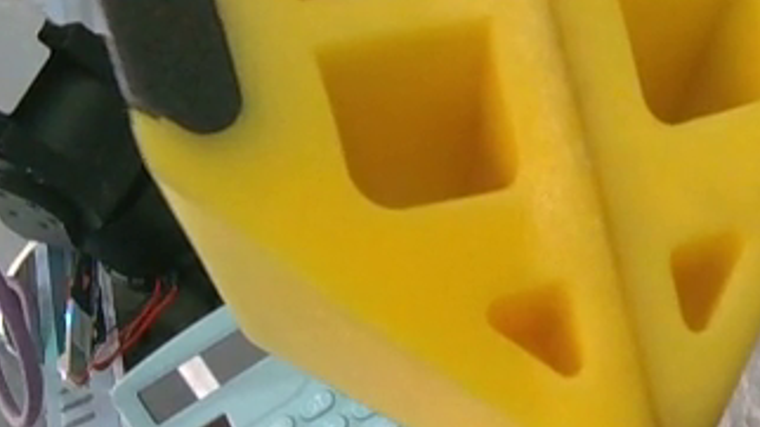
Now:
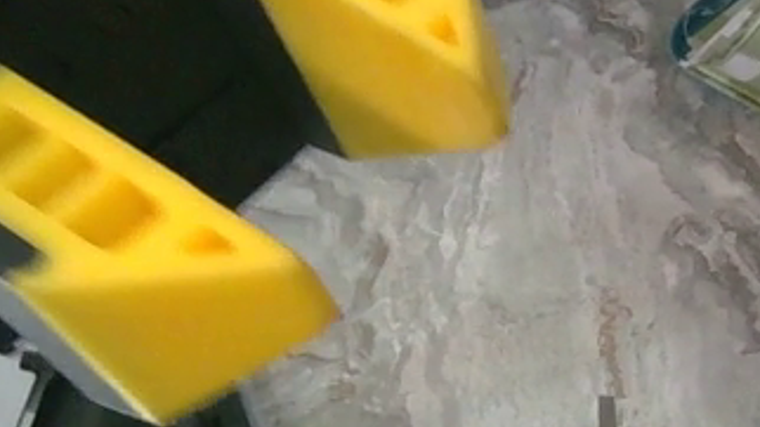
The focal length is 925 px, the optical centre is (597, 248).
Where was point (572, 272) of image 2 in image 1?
hidden
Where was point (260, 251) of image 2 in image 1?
moved
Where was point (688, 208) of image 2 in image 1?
hidden
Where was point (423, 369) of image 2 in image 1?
hidden
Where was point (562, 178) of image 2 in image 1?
out of view
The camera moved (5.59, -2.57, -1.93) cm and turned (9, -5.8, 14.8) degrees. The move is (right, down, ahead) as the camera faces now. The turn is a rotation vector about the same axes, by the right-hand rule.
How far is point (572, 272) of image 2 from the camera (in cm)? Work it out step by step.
Match in image 1: hidden, so can't triangulate
Estimated depth ≈ 54.6 cm
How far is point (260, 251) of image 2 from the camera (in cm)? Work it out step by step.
Match in image 1: it moved, so can't triangulate
Estimated depth ≈ 12.6 cm
